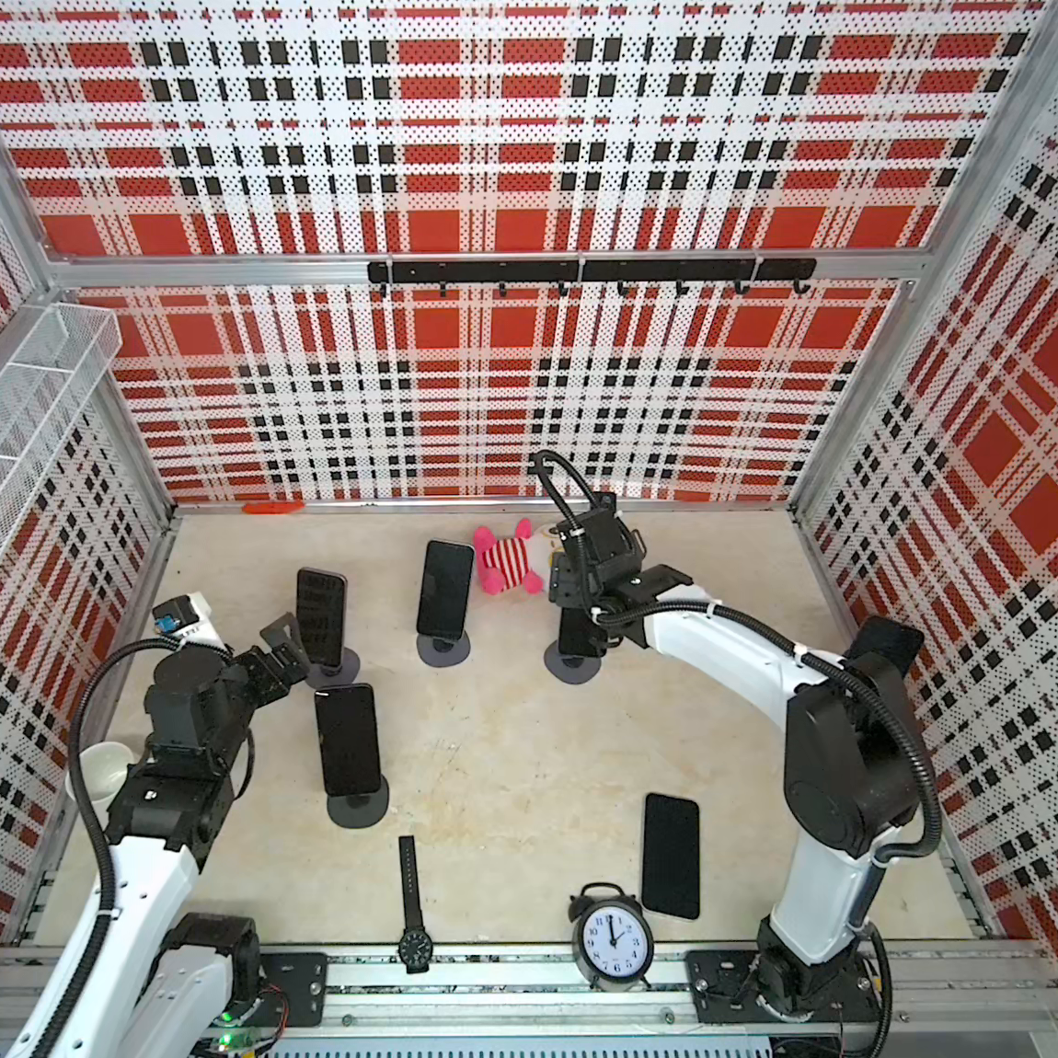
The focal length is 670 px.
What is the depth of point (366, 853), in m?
0.85
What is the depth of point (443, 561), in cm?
95.2
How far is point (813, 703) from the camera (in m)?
0.49
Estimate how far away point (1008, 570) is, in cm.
81.2
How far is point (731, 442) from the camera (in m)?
1.19
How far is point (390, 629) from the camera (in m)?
1.06
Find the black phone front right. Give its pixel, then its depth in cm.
(670, 884), 81.7 cm
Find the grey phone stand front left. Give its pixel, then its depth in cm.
(346, 809), 88.3 cm
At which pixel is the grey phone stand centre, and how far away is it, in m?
(573, 670), 1.018 m
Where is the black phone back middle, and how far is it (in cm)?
(442, 607), 96.4 cm
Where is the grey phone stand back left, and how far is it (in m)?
(347, 674), 1.013 m
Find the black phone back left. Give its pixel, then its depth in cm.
(322, 595), 92.4 cm
